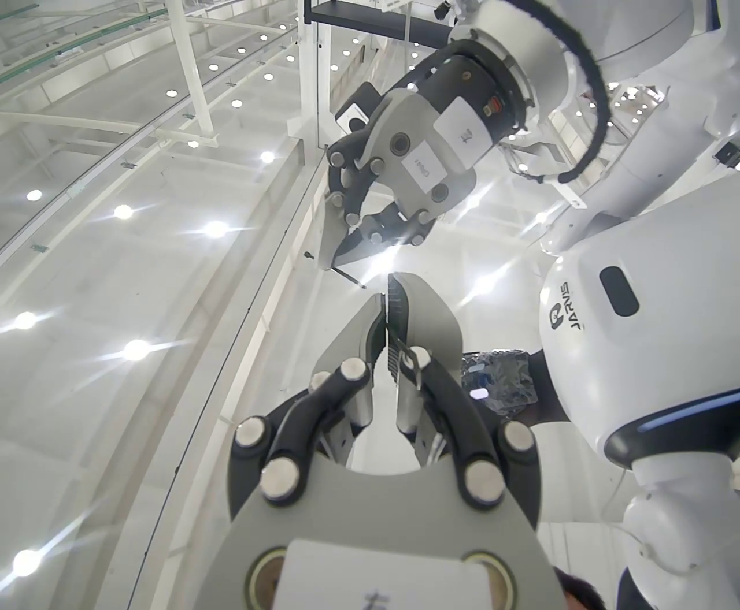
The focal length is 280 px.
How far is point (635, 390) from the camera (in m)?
0.27
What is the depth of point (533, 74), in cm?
13.7
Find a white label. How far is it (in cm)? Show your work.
Pixel: (461, 127)
Edge pixels: (446, 108), (482, 155)
Apparent size = sqrt((482 - 446)**2 + (155 - 108)**2) = 59 px
Physical size ~ 3.4 cm
Depth = focal length * physical size / apparent size = 280 * 3.4 / 59 = 16.1 cm
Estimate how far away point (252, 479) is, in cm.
6.2
